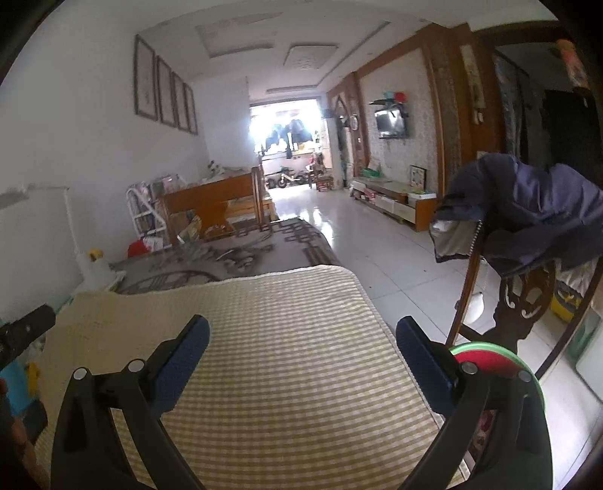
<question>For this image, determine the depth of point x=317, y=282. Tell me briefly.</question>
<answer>It's about 43.5 cm away.</answer>
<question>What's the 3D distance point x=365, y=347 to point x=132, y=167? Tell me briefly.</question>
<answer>roughly 153.4 cm</answer>
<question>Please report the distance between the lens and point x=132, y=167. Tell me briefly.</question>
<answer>108.1 cm.</answer>
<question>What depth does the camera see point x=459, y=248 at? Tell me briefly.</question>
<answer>About 57.6 cm.</answer>
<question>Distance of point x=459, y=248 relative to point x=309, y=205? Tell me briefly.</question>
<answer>It comes to 349.8 cm.</answer>
